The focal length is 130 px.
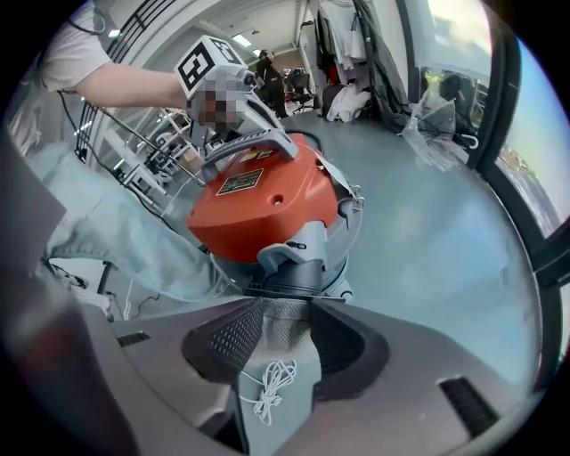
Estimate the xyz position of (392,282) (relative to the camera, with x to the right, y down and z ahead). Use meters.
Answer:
(0.376, 0.176, 0.377)

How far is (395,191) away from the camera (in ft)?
1.79

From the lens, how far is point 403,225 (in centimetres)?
45.8

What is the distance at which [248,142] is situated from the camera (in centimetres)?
14.5

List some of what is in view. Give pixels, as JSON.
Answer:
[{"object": "dust bag", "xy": [272, 392]}, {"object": "inlet", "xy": [289, 272]}]

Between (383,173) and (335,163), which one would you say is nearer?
(383,173)

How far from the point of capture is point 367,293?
0.39 metres

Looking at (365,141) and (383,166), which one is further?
(365,141)

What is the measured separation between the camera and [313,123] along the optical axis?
129.5cm

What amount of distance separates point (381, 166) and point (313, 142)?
2.024 ft

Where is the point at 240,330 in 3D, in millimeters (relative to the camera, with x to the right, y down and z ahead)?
(-30, 66, 76)

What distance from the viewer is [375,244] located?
1.535 feet

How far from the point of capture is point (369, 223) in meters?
0.52

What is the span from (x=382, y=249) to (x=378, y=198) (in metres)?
0.27

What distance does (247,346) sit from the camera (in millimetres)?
83

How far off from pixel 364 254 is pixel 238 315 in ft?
1.70

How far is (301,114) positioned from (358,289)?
2387 mm
